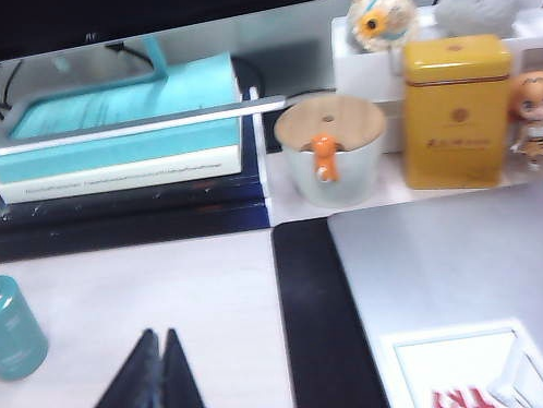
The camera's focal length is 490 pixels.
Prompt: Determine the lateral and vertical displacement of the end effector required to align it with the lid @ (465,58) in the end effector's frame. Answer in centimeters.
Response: right by 21.7 cm, down by 7.7 cm

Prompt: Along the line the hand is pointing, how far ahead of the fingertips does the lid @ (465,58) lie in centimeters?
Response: 34.0 cm

